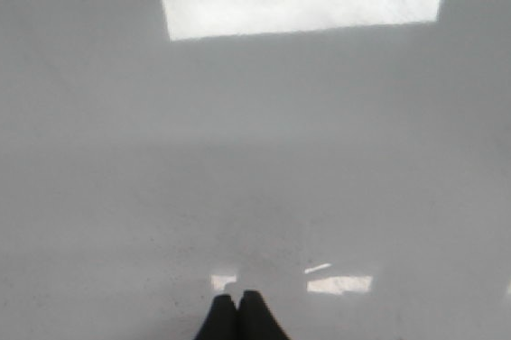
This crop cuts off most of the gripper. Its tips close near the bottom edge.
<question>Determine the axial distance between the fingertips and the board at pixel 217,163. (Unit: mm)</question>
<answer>43 mm</answer>
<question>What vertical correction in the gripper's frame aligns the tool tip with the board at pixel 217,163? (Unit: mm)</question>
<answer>up 33 mm</answer>
